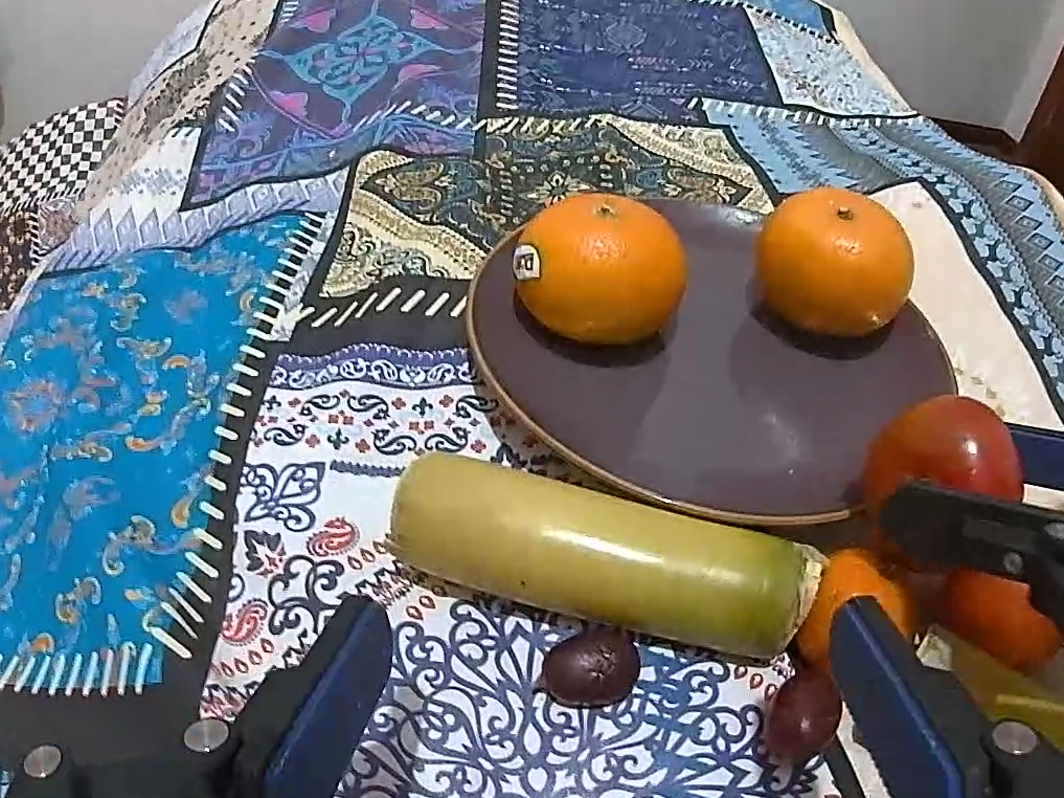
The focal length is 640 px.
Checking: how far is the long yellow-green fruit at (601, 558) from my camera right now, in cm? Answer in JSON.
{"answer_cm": 15.7}
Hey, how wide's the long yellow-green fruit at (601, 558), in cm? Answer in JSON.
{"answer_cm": 3.3}
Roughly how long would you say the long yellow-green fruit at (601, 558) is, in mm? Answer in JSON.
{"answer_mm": 110}
